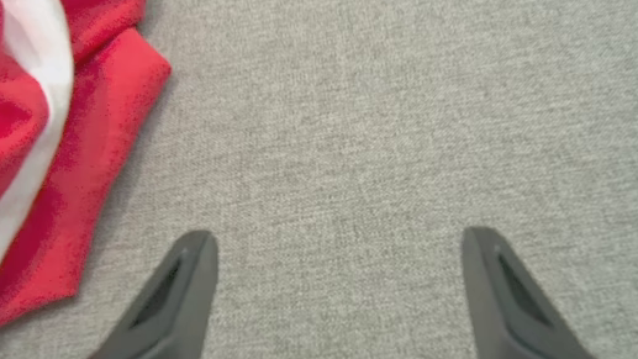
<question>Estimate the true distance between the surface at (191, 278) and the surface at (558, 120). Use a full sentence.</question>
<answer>The estimated distance from the surface at (558, 120) to the surface at (191, 278) is 120 millimeters.</answer>
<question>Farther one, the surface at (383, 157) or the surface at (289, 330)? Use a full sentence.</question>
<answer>Of the pair the surface at (383, 157) and the surface at (289, 330), the one farther out is the surface at (383, 157).</answer>
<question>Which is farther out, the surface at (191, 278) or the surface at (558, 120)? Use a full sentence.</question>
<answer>Checking the surface at (191, 278) against the surface at (558, 120), the farther from the camera turns out to be the surface at (558, 120).</answer>
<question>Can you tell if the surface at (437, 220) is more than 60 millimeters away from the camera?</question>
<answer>Yes.</answer>
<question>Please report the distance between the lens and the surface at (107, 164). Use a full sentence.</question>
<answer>The camera is separated from the surface at (107, 164) by 181 millimeters.</answer>
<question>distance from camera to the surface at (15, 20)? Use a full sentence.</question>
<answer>The z-distance from the camera to the surface at (15, 20) is 166 millimeters.</answer>
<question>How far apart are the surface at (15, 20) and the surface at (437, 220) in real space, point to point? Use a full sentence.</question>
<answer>The actual distance between the surface at (15, 20) and the surface at (437, 220) is close to 126 millimeters.</answer>
